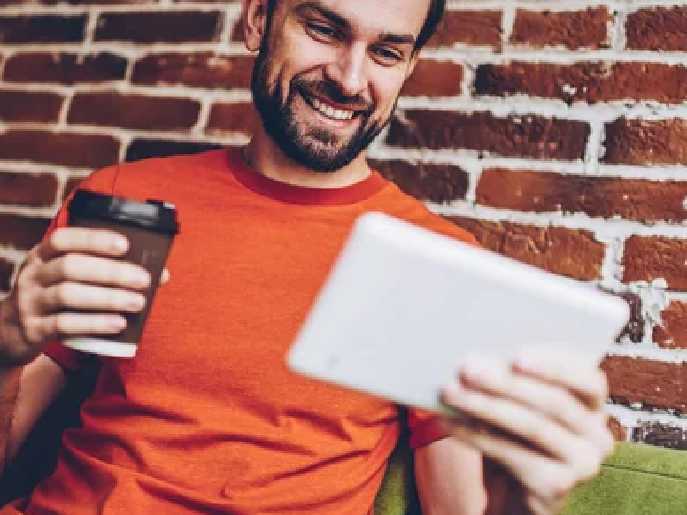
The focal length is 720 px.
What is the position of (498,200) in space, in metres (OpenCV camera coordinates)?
(0.26, -0.09, 1.18)

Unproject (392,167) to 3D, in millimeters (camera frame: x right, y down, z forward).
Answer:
(86, -159, 1261)

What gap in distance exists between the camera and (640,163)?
43.4 inches

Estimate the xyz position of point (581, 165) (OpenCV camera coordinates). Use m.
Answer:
(0.38, -0.15, 1.13)

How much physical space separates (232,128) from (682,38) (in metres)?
0.79

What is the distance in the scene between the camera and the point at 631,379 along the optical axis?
1.08 meters

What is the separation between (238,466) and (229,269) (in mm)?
265

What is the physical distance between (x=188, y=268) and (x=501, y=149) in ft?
1.78

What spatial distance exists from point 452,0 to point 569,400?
875 millimetres

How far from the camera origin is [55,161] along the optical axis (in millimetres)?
1511

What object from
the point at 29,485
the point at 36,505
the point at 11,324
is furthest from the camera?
the point at 29,485

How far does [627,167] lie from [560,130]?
0.12 meters

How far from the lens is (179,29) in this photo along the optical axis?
1445mm

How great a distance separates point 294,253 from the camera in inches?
40.5

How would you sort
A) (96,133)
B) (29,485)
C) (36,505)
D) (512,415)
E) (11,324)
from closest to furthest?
(512,415) < (11,324) < (36,505) < (29,485) < (96,133)

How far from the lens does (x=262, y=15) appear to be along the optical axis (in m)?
1.21

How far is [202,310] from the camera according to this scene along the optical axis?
3.28ft

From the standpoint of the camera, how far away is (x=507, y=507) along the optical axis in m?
0.66

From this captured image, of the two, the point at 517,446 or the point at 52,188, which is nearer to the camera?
the point at 517,446

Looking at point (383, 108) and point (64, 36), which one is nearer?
point (383, 108)

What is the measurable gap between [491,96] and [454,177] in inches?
5.9

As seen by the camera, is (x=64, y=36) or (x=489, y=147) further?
(x=64, y=36)

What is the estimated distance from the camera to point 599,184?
1.12 m
